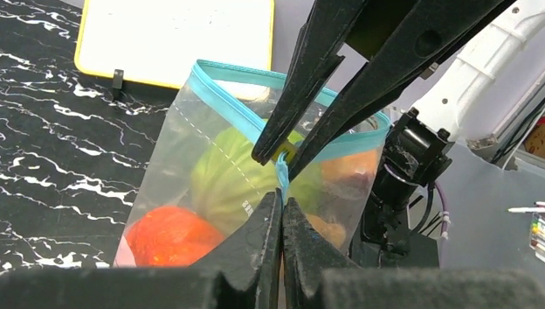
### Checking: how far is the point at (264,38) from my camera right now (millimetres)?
658

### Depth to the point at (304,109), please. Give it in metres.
0.150

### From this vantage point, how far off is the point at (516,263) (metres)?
0.546

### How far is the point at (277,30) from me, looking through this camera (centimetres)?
73.2

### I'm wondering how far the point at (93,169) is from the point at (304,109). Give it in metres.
0.391

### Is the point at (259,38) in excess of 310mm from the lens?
yes

